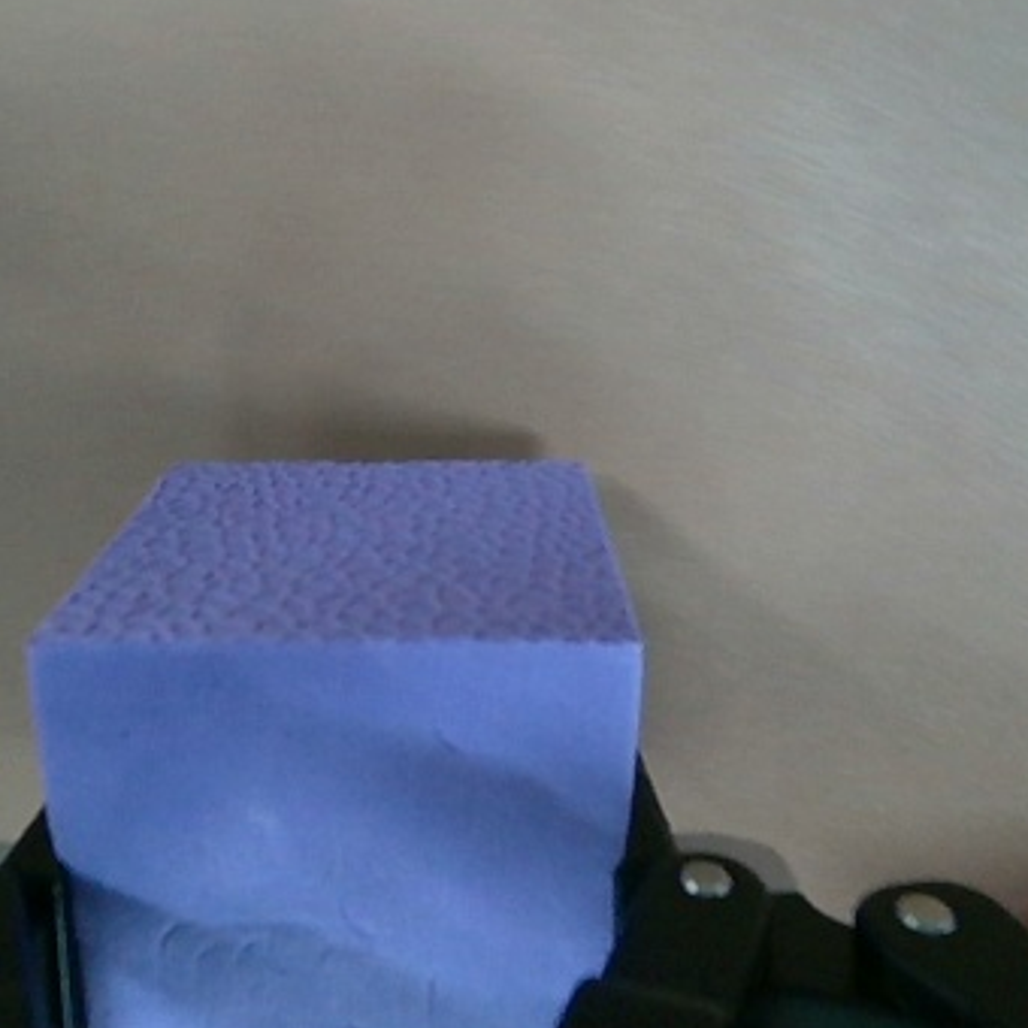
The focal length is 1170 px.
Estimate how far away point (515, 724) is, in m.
0.112
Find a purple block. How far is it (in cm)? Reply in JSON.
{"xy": [334, 687], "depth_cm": 11.0}
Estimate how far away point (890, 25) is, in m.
0.165
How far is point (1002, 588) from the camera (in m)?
0.177
